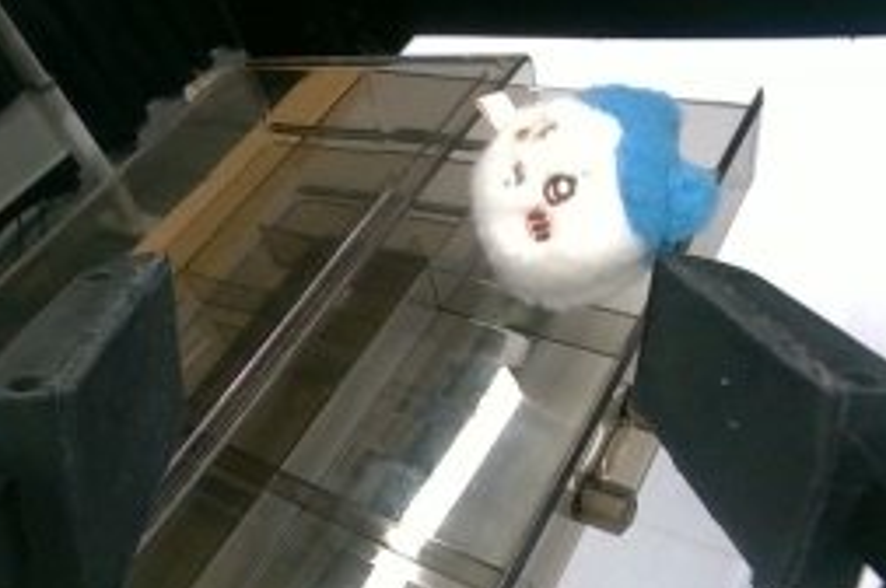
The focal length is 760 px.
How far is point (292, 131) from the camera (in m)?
0.319
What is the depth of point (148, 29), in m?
1.946
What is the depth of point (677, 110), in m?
0.194
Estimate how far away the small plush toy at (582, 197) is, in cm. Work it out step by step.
True size ≈ 5.8 cm
Opposite edges: (473, 207), (717, 186)
Size in the image = √((717 − 473)² + (207 − 186)²) = 245 px
Depth = focal length × true size ÷ size in the image = 760 × 5.8 ÷ 245 = 18.0 cm
